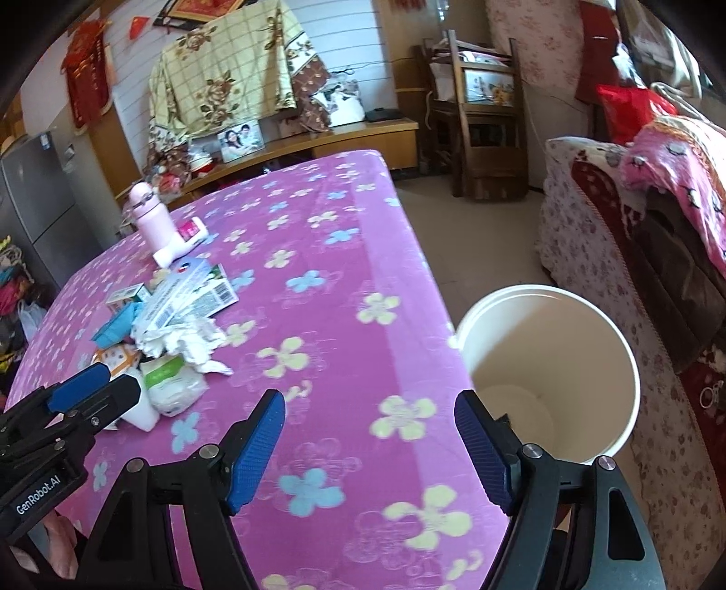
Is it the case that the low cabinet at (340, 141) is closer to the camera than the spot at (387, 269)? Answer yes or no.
no
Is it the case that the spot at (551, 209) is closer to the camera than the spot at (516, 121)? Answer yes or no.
yes
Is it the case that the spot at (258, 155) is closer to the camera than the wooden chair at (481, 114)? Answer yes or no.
no
